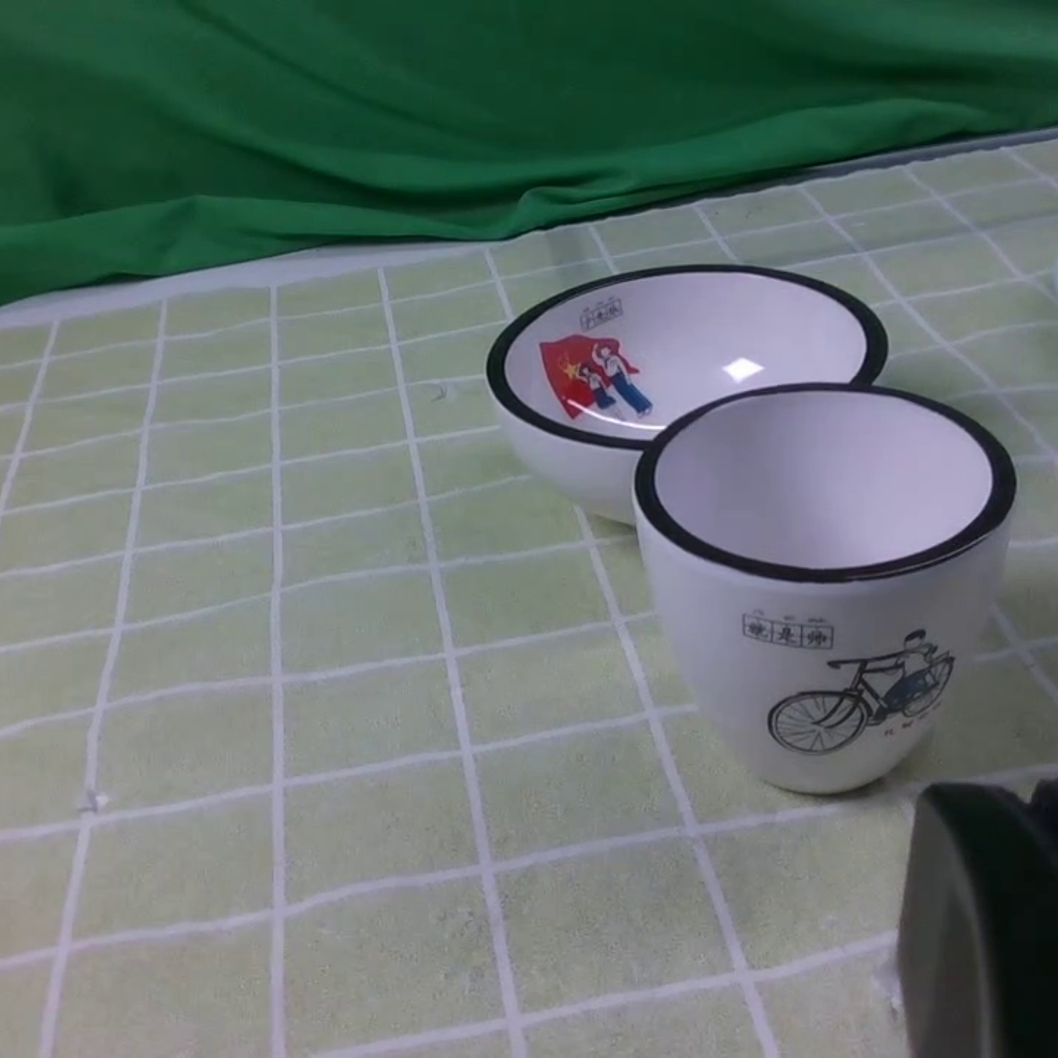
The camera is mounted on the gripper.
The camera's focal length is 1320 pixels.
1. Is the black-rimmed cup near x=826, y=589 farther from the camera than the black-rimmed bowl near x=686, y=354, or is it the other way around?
the black-rimmed bowl
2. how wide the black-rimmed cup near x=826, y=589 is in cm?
6.9 cm
